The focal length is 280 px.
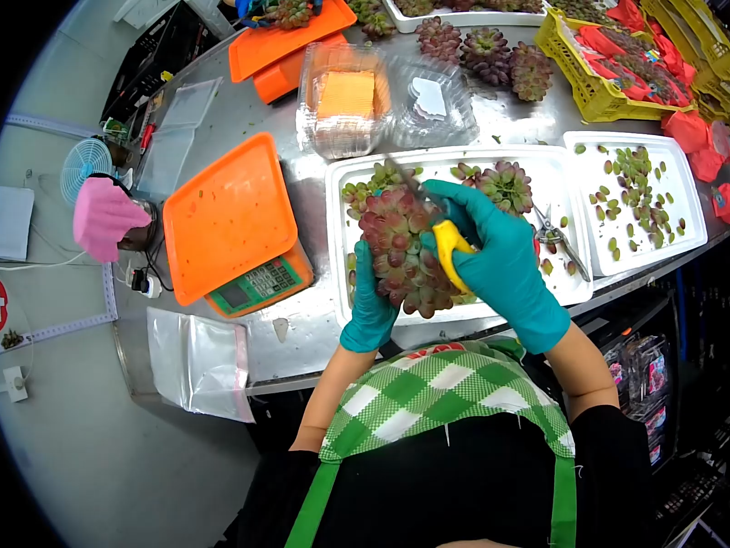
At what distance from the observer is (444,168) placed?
0.473 meters

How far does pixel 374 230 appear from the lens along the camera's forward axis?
0.261 metres

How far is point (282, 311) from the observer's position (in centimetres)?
55.3

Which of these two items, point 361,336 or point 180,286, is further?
point 180,286

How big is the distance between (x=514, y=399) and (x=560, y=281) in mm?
383

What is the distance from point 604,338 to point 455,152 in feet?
1.677

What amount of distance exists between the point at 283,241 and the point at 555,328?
0.382 meters

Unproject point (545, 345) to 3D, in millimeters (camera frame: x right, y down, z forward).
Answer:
(152, 61, 198)

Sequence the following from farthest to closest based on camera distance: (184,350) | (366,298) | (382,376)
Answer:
(184,350) > (366,298) > (382,376)

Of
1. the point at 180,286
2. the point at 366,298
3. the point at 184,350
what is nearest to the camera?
the point at 366,298

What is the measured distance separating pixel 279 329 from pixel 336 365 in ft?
0.850

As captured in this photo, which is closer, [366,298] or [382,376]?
[382,376]

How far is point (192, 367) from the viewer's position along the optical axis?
1.888ft

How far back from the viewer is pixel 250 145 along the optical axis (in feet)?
1.458

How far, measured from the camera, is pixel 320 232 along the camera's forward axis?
54.1cm

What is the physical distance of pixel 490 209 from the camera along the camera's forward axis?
177mm

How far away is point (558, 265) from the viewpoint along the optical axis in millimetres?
433

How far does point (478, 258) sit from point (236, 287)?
44.7 centimetres

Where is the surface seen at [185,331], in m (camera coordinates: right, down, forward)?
(-0.449, 0.134, 0.578)

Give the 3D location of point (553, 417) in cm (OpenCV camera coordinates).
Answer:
(14.3, 11.3, 16.0)

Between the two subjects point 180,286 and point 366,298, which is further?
point 180,286

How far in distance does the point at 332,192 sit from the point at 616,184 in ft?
2.002

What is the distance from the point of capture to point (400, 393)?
21.4cm
